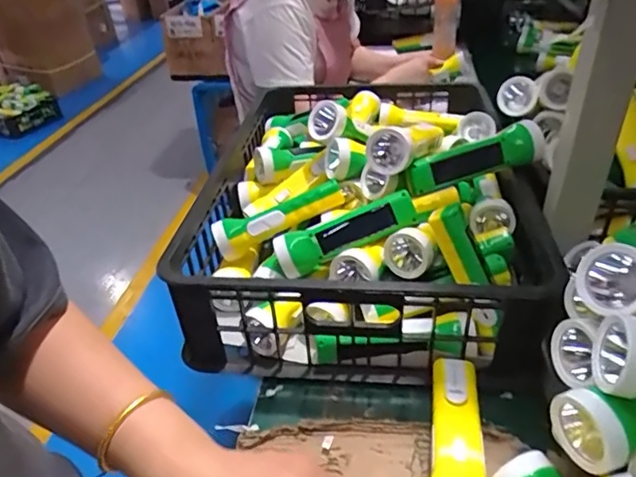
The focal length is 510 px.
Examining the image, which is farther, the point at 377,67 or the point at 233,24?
the point at 377,67

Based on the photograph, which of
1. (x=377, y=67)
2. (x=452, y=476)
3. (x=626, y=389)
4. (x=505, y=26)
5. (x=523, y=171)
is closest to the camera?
(x=626, y=389)

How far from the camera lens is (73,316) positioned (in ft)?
1.210

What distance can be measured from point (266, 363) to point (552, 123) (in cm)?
49.0

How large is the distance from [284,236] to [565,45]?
1068 mm

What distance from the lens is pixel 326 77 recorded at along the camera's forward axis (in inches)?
41.31

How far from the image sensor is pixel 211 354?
551 mm

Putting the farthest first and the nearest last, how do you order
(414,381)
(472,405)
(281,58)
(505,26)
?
(505,26) → (281,58) → (414,381) → (472,405)

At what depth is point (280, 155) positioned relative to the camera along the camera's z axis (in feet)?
2.354

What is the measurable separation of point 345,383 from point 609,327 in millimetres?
271

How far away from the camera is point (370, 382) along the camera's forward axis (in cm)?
53.6

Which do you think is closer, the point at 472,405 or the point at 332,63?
the point at 472,405

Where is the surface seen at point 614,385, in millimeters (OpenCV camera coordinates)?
(198, 98, 338)

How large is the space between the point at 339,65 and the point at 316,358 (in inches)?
28.51

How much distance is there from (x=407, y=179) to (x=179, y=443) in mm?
396

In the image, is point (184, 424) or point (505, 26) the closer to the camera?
point (184, 424)

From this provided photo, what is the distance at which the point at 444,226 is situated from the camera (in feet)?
1.640

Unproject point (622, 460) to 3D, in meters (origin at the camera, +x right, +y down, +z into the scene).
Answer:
(0.200, 0.146, 0.334)

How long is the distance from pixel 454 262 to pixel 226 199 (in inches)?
13.06

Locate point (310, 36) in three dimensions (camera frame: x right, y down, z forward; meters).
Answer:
(-0.015, -0.390, 0.984)

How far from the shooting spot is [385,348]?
21.05 inches

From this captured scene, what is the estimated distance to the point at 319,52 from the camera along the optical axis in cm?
102.2

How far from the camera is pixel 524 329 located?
480 millimetres
